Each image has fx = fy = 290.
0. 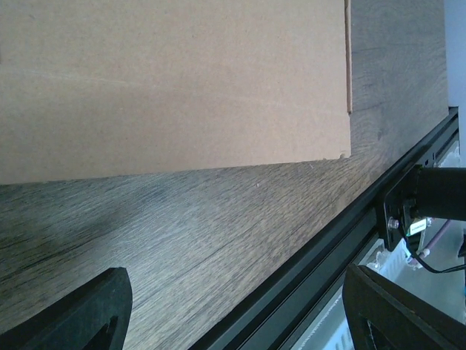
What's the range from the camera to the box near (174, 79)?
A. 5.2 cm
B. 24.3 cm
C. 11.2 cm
C
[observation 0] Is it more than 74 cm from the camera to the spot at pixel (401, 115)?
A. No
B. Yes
A
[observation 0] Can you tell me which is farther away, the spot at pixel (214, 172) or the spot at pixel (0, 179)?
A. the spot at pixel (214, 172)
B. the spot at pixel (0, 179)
A
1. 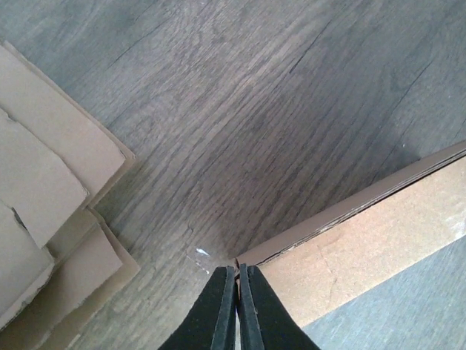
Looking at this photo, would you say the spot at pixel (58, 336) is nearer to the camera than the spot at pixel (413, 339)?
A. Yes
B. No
A
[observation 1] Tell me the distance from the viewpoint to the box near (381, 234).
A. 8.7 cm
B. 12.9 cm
B
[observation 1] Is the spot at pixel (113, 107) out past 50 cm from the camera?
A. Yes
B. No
B
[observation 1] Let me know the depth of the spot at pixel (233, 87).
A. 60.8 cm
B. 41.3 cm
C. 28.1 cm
C
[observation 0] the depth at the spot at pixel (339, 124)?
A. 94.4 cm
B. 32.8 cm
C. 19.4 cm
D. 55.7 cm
C
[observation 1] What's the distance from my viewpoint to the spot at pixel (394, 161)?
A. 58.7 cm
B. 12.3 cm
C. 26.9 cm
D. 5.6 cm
C
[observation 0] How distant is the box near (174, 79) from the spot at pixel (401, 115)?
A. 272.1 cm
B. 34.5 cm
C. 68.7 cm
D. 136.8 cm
B
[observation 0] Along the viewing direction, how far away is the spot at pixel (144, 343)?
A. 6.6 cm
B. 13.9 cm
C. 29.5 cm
B
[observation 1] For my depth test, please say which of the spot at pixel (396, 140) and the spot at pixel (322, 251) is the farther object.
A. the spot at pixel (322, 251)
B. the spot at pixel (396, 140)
B
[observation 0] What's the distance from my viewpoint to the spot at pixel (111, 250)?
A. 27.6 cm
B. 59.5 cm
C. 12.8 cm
C
